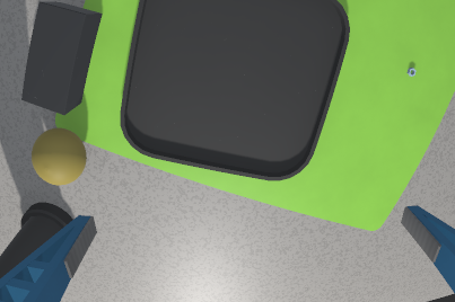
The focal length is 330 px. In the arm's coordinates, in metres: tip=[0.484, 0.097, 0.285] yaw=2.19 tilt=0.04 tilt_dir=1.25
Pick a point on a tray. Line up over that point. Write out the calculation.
Tray: pixel (232, 69)
Where the gripper would land: (226, 76)
Gap right in the picture ≈ 0.006 m
Gap up in the picture ≈ 0.008 m
Picture right, in the arm's axes = (cos(yaw), sin(yaw)) = (cos(2.19), sin(2.19)) = (-0.580, 0.814)
Picture up, in the arm's axes = (-sin(yaw), cos(yaw)) = (-0.814, -0.580)
Move = gap right × picture right + gap up × picture up = 0.006 × (-0.580, 0.814) + 0.008 × (-0.814, -0.580) = (-0.010, 0.000) m
Goal = tip + move = (0.484, 0.097) + (-0.010, 0.000) = (0.474, 0.097) m
Length of the move = √((-0.010)² + 0.000²) = 0.010 m
Lined up already (within 0.02 m)? 0.010 < 0.02, so yes
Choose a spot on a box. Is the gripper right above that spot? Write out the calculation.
Box: pixel (60, 55)
Where the gripper would land: (226, 76)
Gap right in the picture ≈ -0.167 m
Gap up in the picture ≈ 0.035 m
Picture right, in the arm's axes = (cos(yaw), sin(yaw)) = (cos(2.19), sin(2.19)) = (-0.580, 0.814)
Picture up, in the arm's axes = (-sin(yaw), cos(yaw)) = (-0.814, -0.580)
Move = gap right × picture right + gap up × picture up = -0.167 × (-0.580, 0.814) + 0.035 × (-0.814, -0.580) = (0.068, -0.156) m
Goal = tip + move = (0.484, 0.097) + (0.068, -0.156) = (0.552, -0.059) m
Length of the move = √(0.068² + (-0.156)²) = 0.170 m
Lined up (within 0.02 m)? 0.170 ≥ 0.02, so no
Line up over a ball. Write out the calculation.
Ball: pixel (59, 156)
Where the gripper would land: (226, 76)
Gap right in the picture ≈ -0.179 m
Gap up in the picture ≈ -0.069 m
Picture right, in the arm's axes = (cos(yaw), sin(yaw)) = (cos(2.19), sin(2.19)) = (-0.580, 0.814)
Picture up, in the arm's axes = (-sin(yaw), cos(yaw)) = (-0.814, -0.580)
Move = gap right × picture right + gap up × picture up = -0.179 × (-0.580, 0.814) + (-0.069) × (-0.814, -0.580) = (0.160, -0.106) m
Goal = tip + move = (0.484, 0.097) + (0.160, -0.106) = (0.644, -0.009) m
Length of the move = √(0.160² + (-0.106)²) = 0.192 m
Lined up already (within 0.02 m)? 0.192 ≥ 0.02, so no
